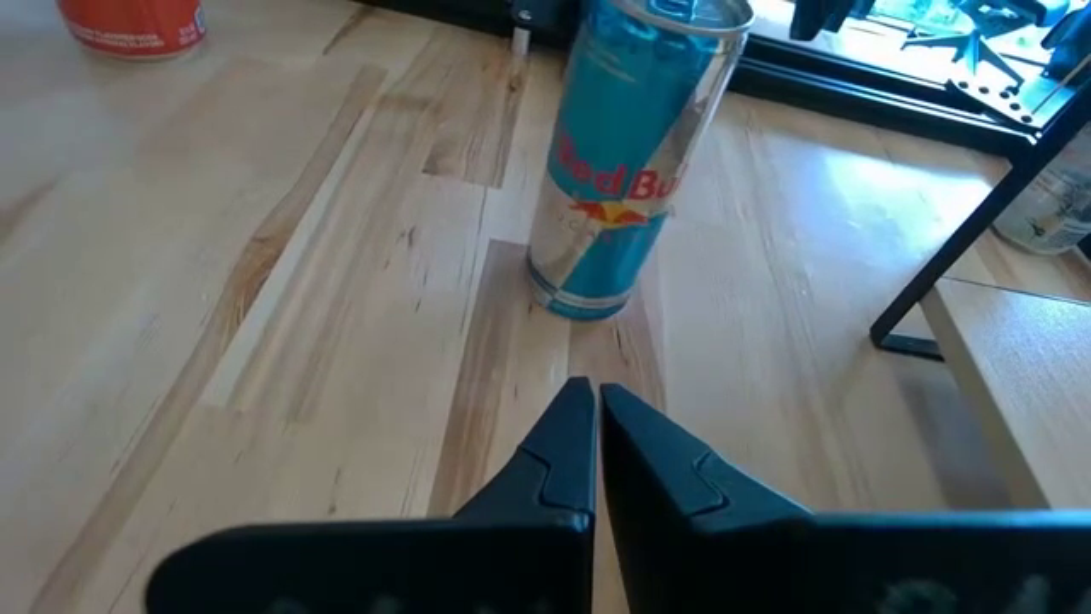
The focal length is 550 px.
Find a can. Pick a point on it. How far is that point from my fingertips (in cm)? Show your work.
Where the fingertips would meet: at (609, 403), depth ≈ 10.9 cm
Can: at (657, 48), depth ≈ 16.2 cm
Ahead = object depth - fingertip depth = 16.2 - 10.9 = 5.3 cm
Right of the fingertips ≈ 1.9 cm
Down from the fingertips ≈ -9.5 cm
Distance = √(ahead² + right² + down²) = √(5.3² + 1.9² + (-9.5)²) = 11.0 cm
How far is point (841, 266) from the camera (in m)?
0.321
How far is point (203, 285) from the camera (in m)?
0.225
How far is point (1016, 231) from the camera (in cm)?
36.6
